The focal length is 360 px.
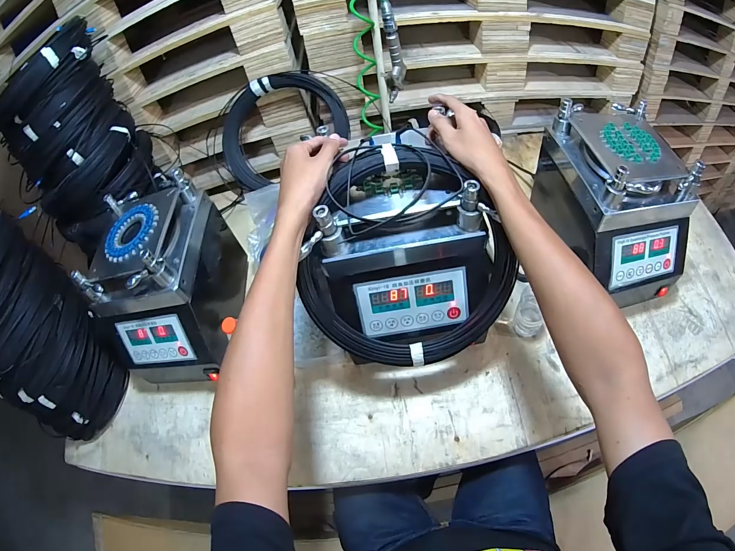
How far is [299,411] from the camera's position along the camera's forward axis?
22.61 inches

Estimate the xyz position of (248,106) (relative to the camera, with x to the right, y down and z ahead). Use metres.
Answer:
(-0.307, -0.418, 0.799)

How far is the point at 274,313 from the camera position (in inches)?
13.42

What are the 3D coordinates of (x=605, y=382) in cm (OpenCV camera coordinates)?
(20.2, 9.5, 25.1)

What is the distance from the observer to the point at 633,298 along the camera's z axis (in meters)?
0.54

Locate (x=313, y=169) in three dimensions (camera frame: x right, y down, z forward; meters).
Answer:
(-0.065, -0.124, 0.409)

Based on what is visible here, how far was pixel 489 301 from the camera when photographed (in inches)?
18.07

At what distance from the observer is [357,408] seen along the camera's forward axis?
562 mm

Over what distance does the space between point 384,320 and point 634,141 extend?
0.48m

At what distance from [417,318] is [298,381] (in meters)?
0.25

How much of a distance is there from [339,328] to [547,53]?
0.89m

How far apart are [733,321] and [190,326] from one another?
1.04 metres

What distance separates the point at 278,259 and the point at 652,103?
126.9 centimetres

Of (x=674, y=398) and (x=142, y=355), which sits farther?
(x=674, y=398)

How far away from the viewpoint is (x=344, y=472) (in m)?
0.51

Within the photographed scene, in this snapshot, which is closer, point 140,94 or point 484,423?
point 484,423

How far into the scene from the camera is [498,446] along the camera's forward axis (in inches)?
19.23

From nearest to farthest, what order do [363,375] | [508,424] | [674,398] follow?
[508,424]
[363,375]
[674,398]

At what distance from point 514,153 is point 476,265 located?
0.51 metres

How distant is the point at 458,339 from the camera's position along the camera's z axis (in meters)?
0.47

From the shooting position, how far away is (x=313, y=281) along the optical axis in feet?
1.50

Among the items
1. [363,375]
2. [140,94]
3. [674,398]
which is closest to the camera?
[363,375]

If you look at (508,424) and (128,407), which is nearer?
(508,424)
